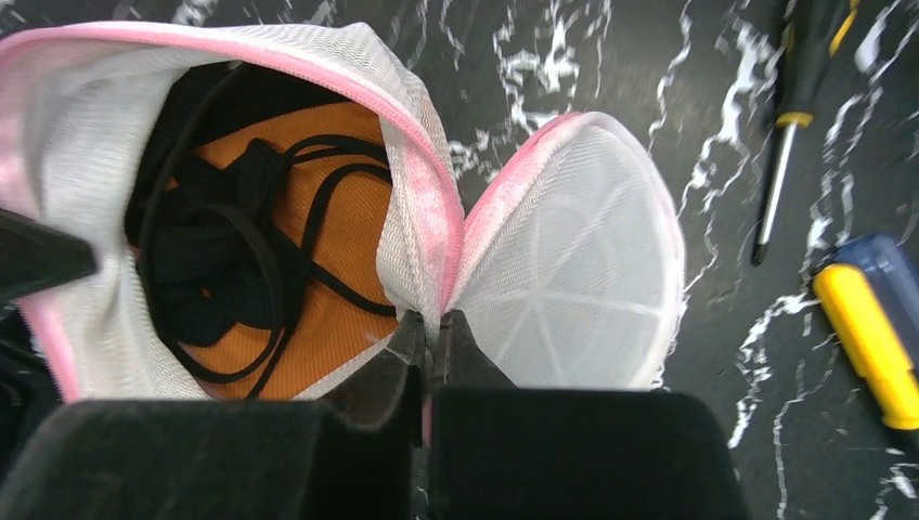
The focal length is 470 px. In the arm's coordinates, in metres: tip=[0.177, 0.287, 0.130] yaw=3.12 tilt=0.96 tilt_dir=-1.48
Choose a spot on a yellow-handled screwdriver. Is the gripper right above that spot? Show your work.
Yellow-handled screwdriver: pixel (822, 21)
Where the gripper would land: (475, 311)
Error right in the image ~ 0.173 m
Error up in the image ~ 0.142 m
Image right, in the arm's axes = (cos(yaw), sin(yaw)) = (cos(3.12), sin(3.12)) = (-1.000, 0.022)
Image up, in the arm's axes = (-sin(yaw), cos(yaw)) = (-0.022, -1.000)
Move = error right * image right + error up * image up = 0.173 * (-1.000, 0.022) + 0.142 * (-0.022, -1.000) = (-0.176, -0.138) m
Target = tip + move = (0.177, 0.287) + (-0.176, -0.138) = (0.001, 0.149) m
Distance to move = sqrt((-0.176)**2 + (-0.138)**2) = 0.224 m
Lined up (within 0.02 m)? 0.224 >= 0.02, so no
